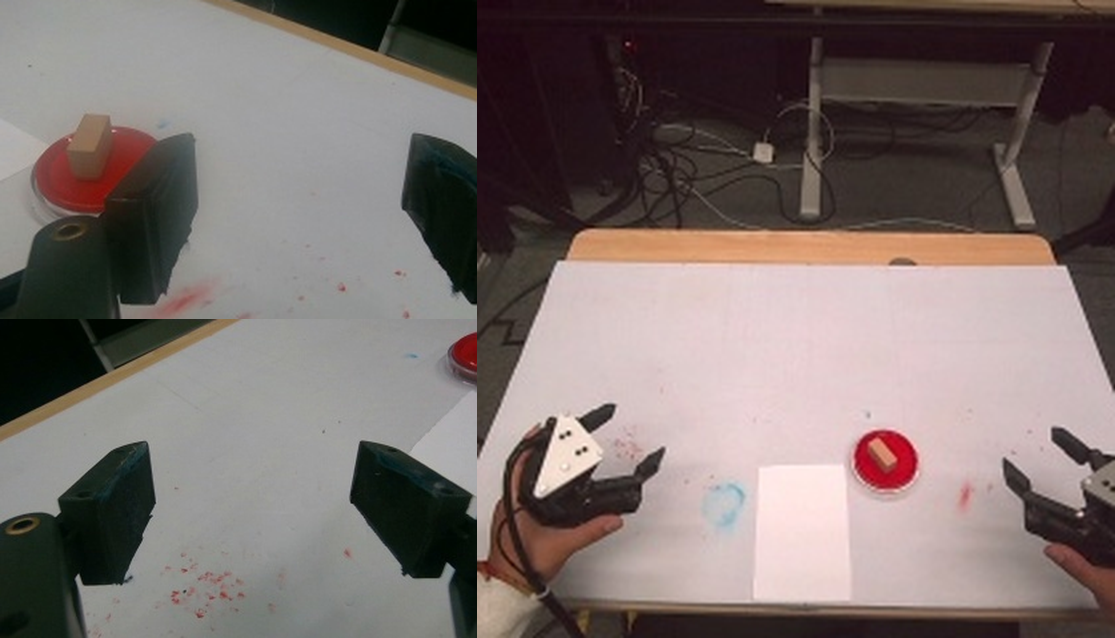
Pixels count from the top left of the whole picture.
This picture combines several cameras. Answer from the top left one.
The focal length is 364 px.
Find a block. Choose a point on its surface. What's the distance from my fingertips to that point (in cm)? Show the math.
Where the fingertips would meet: pixel (301, 169), depth ≈ 11.2 cm
Block: pixel (90, 146), depth ≈ 20.0 cm
Ahead = object depth - fingertip depth = 20.0 - 11.2 = 8.8 cm
Right of the fingertips ≈ -11.0 cm
Down from the fingertips ≈ -0.8 cm
Total distance = √(ahead² + right² + down²) = √(8.8² + (-11.0)² + (-0.8)²) = 14.1 cm
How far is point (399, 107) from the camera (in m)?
0.382
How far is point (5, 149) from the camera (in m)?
0.238
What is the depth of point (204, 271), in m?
0.196
